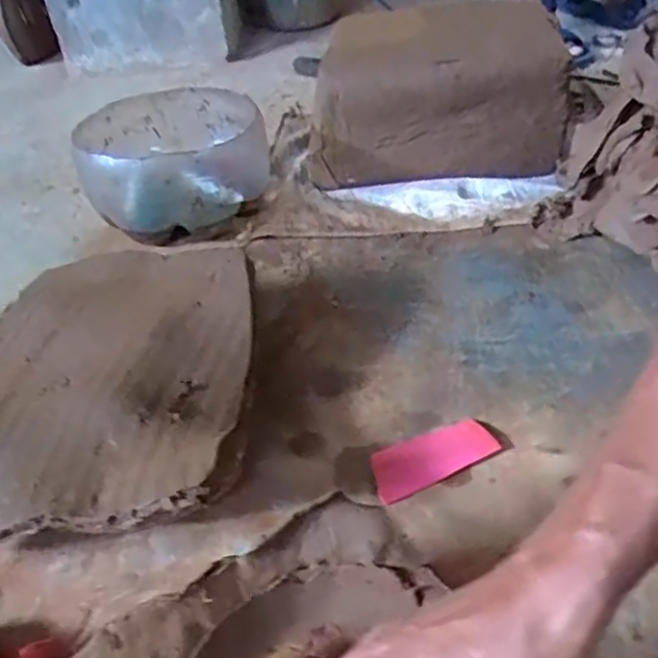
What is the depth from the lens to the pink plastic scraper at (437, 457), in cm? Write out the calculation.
Opposite edges: (376, 488), (498, 437)
Real span parallel to the image plane ≈ 11.2 cm
Span in pixels = sqrt((498 - 376)^2 + (488 - 437)^2) = 132 px
Focal length ≈ 660 px
Depth = focal length * real span / span in pixels = 660 * 11.2 / 132 = 56.0 cm
